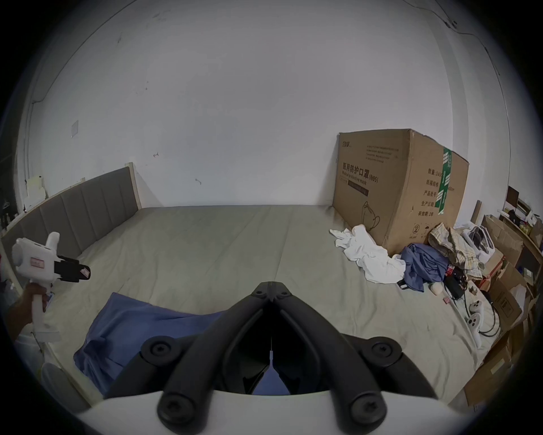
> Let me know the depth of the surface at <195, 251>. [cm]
57.6
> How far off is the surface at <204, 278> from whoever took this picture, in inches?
17.9
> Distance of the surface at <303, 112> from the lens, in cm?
83.2
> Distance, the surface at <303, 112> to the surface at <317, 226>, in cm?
69.0
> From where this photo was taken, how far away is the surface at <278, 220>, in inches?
33.4
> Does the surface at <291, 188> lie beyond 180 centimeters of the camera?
No.
